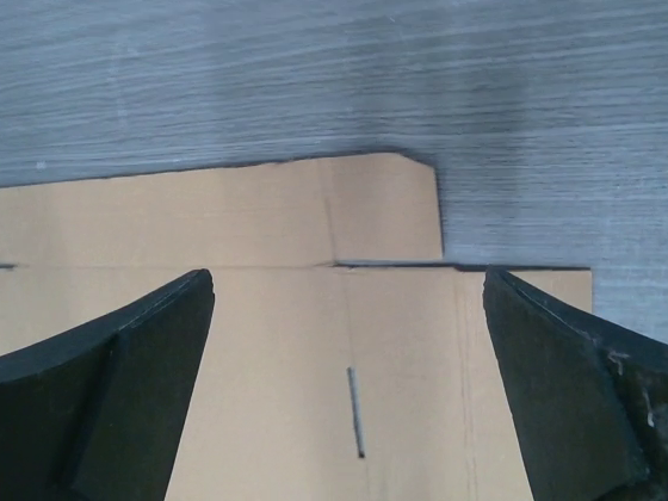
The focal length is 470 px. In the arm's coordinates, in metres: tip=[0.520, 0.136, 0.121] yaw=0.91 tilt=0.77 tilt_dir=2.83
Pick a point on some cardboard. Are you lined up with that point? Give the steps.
Cardboard: pixel (300, 319)
Where the gripper would land if lowered straight down: (405, 227)
Offset right in the picture ≈ -0.062 m
Offset up in the picture ≈ -0.058 m
Picture right, in the arm's axes = (cos(yaw), sin(yaw)) = (cos(0.91), sin(0.91)) = (0.614, 0.790)
Picture up, in the arm's axes = (-sin(yaw), cos(yaw)) = (-0.790, 0.614)
Move = offset right · picture right + offset up · picture up = -0.062 · (0.614, 0.790) + (-0.058) · (-0.790, 0.614) = (0.008, -0.085) m
Goal = tip + move = (0.520, 0.136) + (0.008, -0.085) = (0.528, 0.051) m
Length of the move = √(0.008² + (-0.085)²) = 0.085 m
Lined up (within 0.02 m)? 0.085 ≥ 0.02, so no
